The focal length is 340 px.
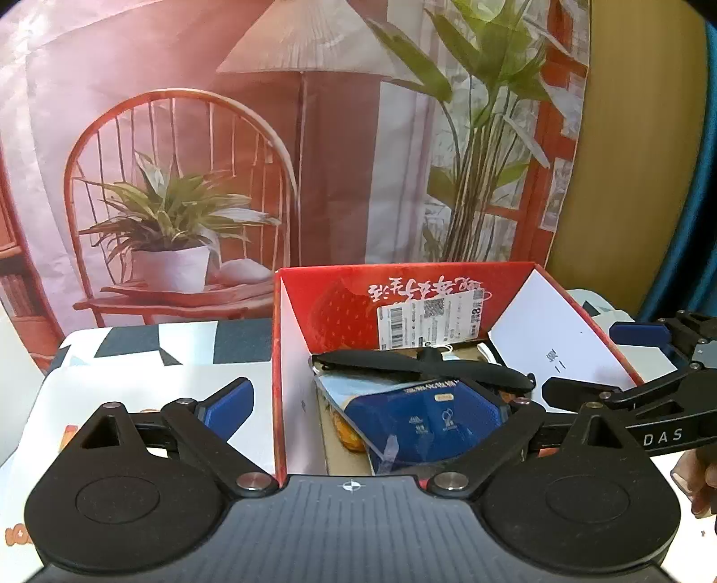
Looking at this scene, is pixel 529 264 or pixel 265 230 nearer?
pixel 529 264

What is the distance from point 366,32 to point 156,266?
46.6cm

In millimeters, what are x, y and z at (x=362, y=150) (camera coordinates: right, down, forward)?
(5, -205, 436)

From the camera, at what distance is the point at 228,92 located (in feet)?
1.141

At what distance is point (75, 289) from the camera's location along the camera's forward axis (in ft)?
1.461

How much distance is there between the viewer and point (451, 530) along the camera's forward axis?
1.75 inches

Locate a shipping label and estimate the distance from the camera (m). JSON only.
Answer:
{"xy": [429, 318], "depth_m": 0.360}

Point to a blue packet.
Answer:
[421,417]

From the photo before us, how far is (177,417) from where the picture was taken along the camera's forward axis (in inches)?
3.12

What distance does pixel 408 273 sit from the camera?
325mm

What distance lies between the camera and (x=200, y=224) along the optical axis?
44.7 cm

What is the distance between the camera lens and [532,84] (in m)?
0.397

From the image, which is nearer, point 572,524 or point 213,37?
point 572,524

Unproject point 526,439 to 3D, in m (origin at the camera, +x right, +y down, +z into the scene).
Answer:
(0.042, 0.035, 0.070)

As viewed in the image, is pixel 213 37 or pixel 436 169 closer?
pixel 213 37

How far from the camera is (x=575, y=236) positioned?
583 millimetres

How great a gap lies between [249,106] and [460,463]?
447 mm

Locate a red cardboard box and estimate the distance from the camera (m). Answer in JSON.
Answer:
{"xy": [403, 287], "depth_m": 0.332}

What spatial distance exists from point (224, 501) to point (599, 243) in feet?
2.643

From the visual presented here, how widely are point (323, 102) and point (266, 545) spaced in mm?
454
